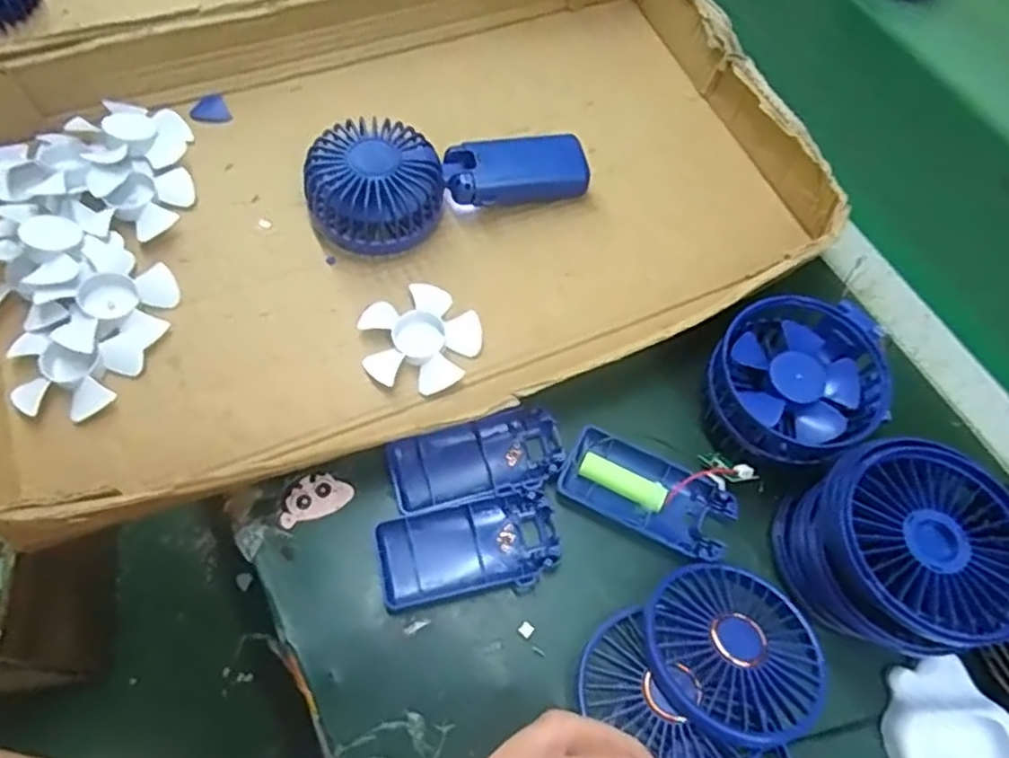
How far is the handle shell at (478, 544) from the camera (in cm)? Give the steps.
Endpoints: (380, 566), (556, 531)
Actual size ≈ 9.4 cm
Size in the image = √((556 - 380)² + (566 - 531)²) = 179 px
Focal length ≈ 680 px
Distance from the camera = focal length · actual size / size in the image = 680 · 9.4 / 179 = 35.7 cm
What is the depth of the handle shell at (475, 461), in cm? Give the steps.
Endpoints: (391, 482), (560, 440)
Actual size ≈ 9.7 cm
Size in the image = √((560 - 391)² + (482 - 440)²) = 174 px
Distance from the camera = focal length · actual size / size in the image = 680 · 9.7 / 174 = 37.9 cm
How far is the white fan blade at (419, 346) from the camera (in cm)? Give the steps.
Endpoints: (356, 327), (481, 327)
Actual size ≈ 7.6 cm
Size in the image = 481 - 356 = 125 px
Distance from the camera = focal length · actual size / size in the image = 680 · 7.6 / 125 = 41.3 cm
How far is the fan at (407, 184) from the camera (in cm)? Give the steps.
Endpoints: (303, 187), (588, 187)
Actual size ≈ 18.7 cm
Size in the image = 588 - 303 = 285 px
Distance from the camera = focal length · actual size / size in the image = 680 · 18.7 / 285 = 44.6 cm
